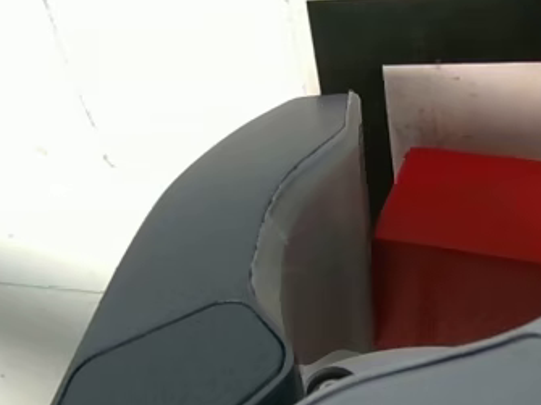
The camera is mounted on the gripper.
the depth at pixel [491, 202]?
13.8 centimetres

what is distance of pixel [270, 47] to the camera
16.9 centimetres

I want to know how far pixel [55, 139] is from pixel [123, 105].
3.2 centimetres

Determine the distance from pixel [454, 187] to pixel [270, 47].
6.3 centimetres

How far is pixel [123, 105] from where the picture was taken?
19.8 centimetres

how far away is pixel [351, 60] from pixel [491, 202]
5.3 centimetres

